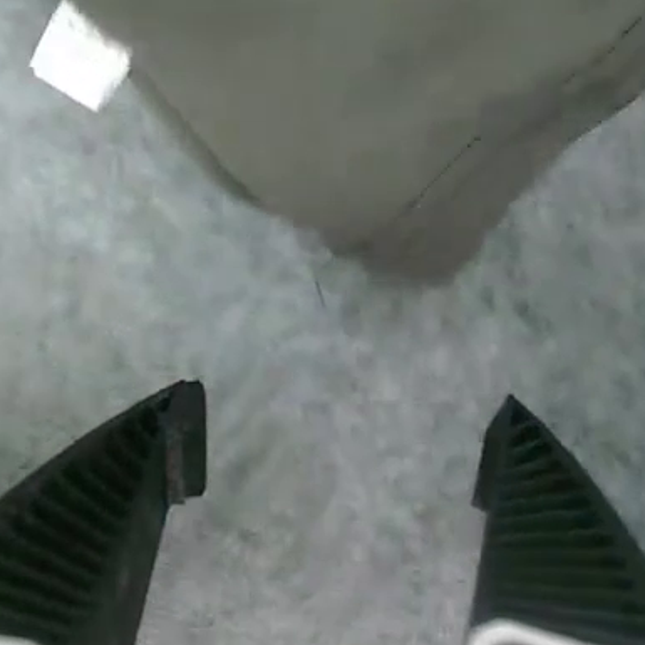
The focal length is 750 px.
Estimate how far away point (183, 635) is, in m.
0.202
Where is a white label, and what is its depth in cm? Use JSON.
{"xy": [81, 52], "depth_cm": 14.7}
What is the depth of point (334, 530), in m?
0.191
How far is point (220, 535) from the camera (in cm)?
19.0
